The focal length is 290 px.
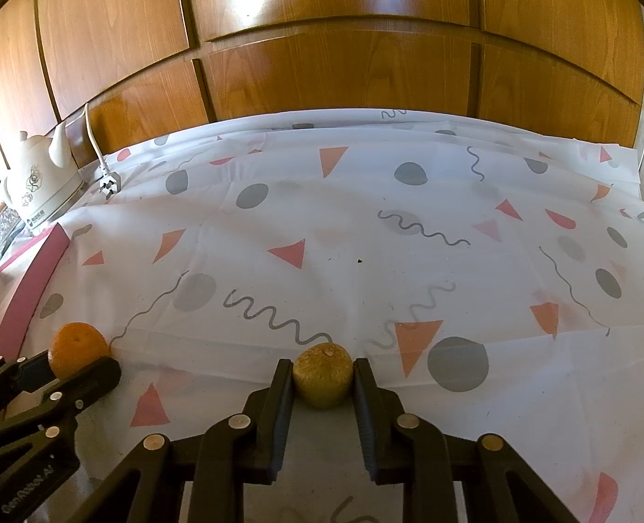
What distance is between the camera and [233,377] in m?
0.120

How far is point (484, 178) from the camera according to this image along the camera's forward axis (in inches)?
8.73

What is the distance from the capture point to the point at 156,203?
251 millimetres

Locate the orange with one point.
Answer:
[77, 345]

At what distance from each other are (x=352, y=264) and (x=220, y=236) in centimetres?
10.2

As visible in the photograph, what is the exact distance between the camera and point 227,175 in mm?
255

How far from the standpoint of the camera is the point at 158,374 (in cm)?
12.1

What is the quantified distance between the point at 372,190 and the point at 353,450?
188mm

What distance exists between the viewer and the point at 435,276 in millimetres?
155

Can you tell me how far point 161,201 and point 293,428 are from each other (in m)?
0.252

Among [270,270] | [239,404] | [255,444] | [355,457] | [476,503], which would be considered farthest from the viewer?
[270,270]

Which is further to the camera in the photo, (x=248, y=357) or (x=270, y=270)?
(x=270, y=270)

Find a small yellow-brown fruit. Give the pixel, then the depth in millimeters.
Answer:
[323, 374], 101 millimeters

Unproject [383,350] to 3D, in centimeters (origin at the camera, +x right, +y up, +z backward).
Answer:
(2.8, -4.1, -12.5)

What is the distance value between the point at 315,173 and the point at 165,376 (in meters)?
0.198

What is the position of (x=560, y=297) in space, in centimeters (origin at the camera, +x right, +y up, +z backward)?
(15.0, -1.8, -13.1)

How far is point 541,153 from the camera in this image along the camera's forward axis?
27.8 centimetres

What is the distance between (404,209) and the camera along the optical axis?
20.4cm

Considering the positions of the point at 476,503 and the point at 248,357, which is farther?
the point at 248,357
